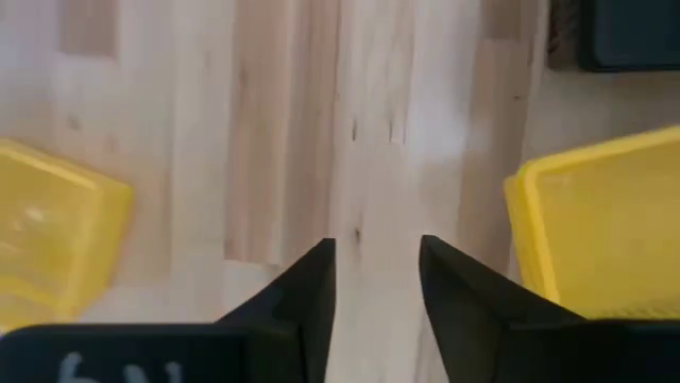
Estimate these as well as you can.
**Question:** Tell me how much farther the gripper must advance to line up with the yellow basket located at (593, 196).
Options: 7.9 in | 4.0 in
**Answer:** 4.0 in

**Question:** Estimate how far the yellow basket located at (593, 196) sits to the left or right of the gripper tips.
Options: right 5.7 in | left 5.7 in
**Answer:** right 5.7 in

